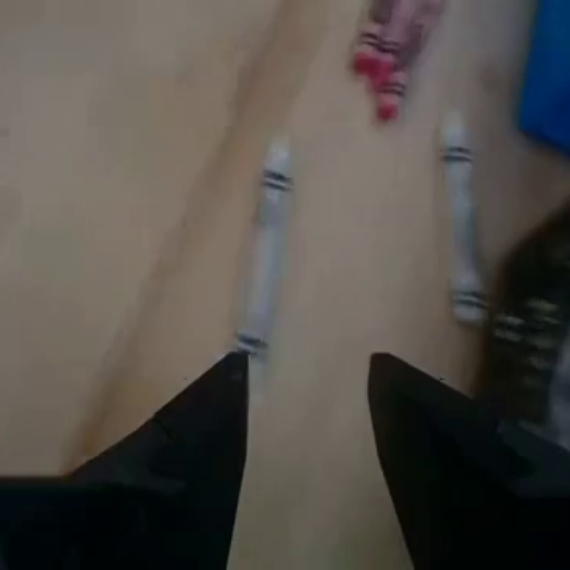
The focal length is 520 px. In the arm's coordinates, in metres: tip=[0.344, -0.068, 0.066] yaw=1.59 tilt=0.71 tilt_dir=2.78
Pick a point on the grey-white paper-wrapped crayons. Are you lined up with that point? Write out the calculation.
Grey-white paper-wrapped crayons: pixel (263, 244)
Going straight down, the gripper lands at: (234, 404)
Offset right in the picture: about 0.009 m
Offset up in the picture: about 0.057 m
Picture right, in the arm's axes = (cos(yaw), sin(yaw)) = (cos(1.59), sin(1.59)) = (-0.019, 1.000)
Picture up, in the arm's axes = (-sin(yaw), cos(yaw)) = (-1.000, -0.019)
Move = offset right * picture right + offset up * picture up = 0.009 * (-0.019, 1.000) + 0.057 * (-1.000, -0.019) = (-0.057, 0.008) m
New position = tip + move = (0.344, -0.068) + (-0.057, 0.008) = (0.287, -0.060) m
Distance to move = sqrt((-0.057)^2 + 0.008^2) = 0.058 m
Lined up (within 0.02 m)? 0.058 >= 0.02, so no
